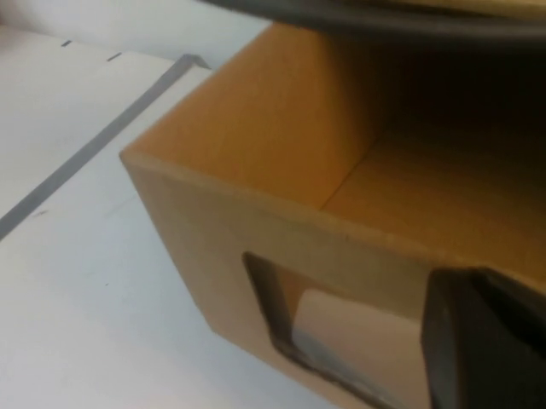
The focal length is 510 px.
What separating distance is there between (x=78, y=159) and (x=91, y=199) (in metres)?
0.100

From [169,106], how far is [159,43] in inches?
7.09

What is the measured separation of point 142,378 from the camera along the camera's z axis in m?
0.421

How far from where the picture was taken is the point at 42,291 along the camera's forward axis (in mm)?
508

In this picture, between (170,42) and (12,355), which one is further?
(170,42)

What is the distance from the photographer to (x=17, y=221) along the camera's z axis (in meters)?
0.601

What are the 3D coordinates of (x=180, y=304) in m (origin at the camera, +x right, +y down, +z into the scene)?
(-0.078, 0.082, 0.476)

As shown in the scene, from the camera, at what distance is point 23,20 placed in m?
1.076

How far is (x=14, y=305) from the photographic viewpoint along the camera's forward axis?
49.9cm

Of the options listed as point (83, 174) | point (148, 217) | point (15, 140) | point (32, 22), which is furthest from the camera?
point (32, 22)

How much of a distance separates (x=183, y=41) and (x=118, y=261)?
0.470 metres

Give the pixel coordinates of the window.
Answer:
[299,327]

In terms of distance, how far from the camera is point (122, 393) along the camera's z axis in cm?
41.2

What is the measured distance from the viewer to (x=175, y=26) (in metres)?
0.849

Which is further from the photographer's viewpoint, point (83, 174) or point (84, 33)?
point (84, 33)

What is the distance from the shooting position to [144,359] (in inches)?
17.10

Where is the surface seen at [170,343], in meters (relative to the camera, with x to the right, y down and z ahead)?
(-0.082, 0.110, 0.443)

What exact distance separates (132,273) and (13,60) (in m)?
0.685
